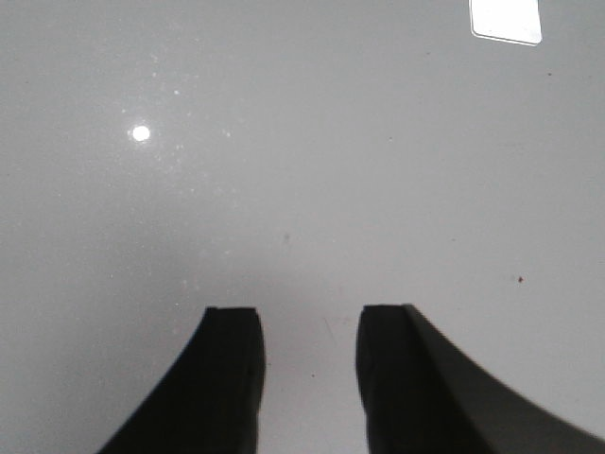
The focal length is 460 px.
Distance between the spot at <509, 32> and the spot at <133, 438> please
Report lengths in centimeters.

approx. 40.6cm

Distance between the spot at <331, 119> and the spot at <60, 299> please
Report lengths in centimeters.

approx. 20.3cm

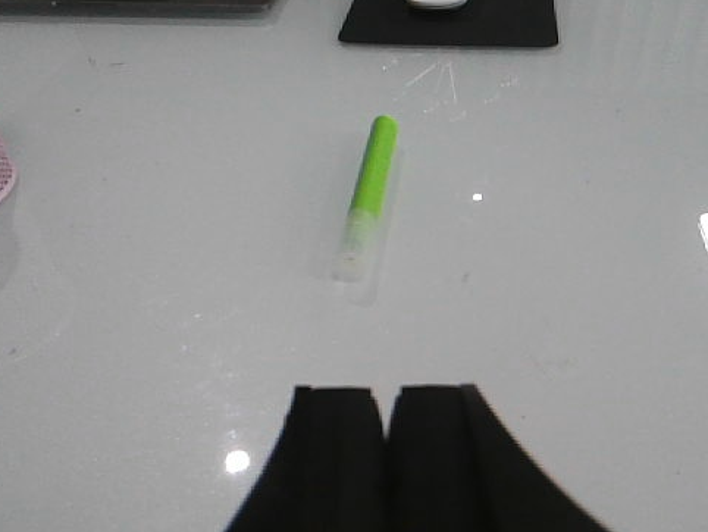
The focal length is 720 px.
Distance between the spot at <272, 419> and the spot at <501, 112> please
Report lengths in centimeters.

approx. 26.4cm

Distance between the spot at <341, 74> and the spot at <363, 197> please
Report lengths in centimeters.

approx. 16.8cm

